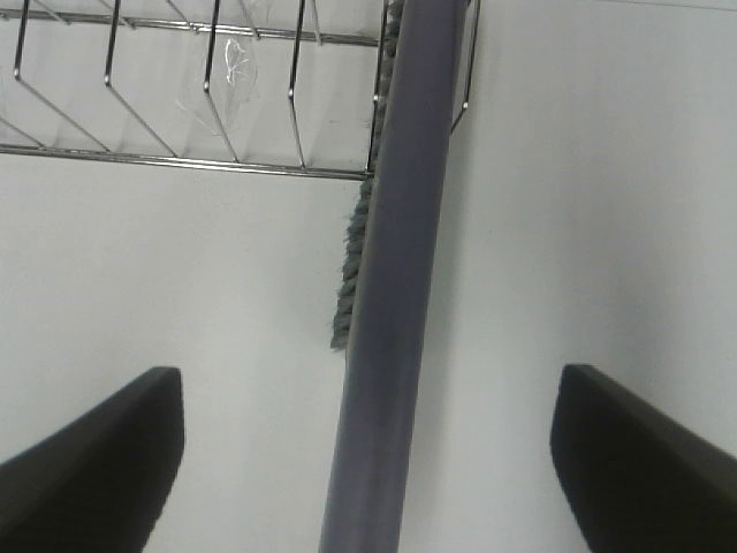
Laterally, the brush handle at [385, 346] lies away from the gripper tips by 9 millimeters to the right.
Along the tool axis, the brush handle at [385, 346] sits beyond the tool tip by 112 millimeters.
